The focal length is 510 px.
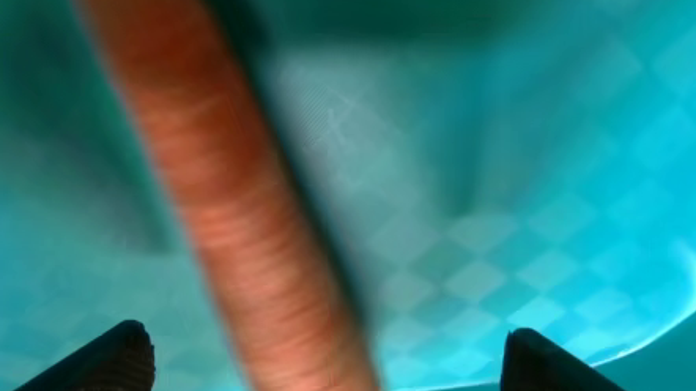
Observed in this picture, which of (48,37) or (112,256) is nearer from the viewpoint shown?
(48,37)

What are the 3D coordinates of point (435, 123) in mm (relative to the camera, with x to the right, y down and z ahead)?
(16, -13, 95)

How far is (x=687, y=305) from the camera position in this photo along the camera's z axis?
14.2 centimetres

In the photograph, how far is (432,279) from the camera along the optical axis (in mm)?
123

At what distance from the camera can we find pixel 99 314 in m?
0.118

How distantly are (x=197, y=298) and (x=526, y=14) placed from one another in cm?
9.1

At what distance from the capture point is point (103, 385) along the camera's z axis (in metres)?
0.079

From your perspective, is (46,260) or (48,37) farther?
(46,260)

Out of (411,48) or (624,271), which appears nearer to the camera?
(411,48)

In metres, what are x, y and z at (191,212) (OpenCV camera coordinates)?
(-0.028, 0.003, 0.092)

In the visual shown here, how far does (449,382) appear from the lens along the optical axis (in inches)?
6.07

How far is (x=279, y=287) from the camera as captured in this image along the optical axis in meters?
0.104

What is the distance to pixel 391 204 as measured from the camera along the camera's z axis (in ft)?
0.348

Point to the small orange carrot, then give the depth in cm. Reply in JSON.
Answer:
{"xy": [232, 212], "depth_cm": 9.2}

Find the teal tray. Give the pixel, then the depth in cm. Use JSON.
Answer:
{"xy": [580, 119], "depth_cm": 9.8}

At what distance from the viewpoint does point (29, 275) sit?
0.352 ft

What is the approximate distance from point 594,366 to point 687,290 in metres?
0.036

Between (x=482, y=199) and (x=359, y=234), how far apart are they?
0.088ft

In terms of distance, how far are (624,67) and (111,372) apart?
0.334 ft
